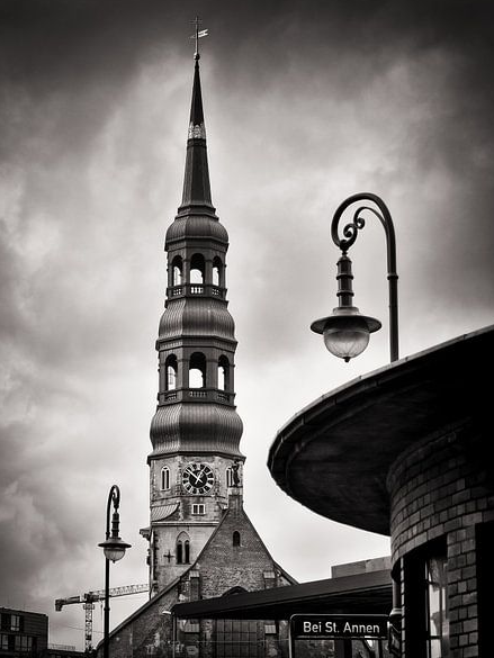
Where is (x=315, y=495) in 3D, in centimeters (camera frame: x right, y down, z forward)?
(83, 202, 1872)

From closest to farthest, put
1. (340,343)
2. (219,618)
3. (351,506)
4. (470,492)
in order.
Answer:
(470,492), (340,343), (351,506), (219,618)

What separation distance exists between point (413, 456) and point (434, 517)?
1009mm

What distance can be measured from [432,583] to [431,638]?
52cm

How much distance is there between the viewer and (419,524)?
14.6 metres

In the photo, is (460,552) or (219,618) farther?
(219,618)

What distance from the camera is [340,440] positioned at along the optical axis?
15.1 meters

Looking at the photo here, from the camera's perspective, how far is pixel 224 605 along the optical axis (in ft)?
128

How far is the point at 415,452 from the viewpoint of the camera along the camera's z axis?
14865mm

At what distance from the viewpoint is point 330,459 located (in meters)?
16.2

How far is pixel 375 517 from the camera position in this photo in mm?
20638

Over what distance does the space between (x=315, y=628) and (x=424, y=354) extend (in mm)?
7977

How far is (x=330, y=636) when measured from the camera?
19.8 metres

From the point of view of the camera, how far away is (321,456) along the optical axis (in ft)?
52.4

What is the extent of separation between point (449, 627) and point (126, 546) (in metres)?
23.6

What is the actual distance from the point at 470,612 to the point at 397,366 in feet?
7.52

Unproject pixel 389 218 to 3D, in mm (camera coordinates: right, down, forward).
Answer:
(1492, -1151, 16108)

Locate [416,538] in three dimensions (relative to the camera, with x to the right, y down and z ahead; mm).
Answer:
(1614, 1988, 14654)

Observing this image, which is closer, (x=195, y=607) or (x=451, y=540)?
(x=451, y=540)

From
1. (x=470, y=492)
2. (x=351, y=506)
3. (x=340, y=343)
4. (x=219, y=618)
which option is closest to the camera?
(x=470, y=492)

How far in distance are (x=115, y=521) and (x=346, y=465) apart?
23052mm

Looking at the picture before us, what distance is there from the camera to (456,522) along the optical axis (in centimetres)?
1354

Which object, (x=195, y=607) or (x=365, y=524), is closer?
(x=365, y=524)
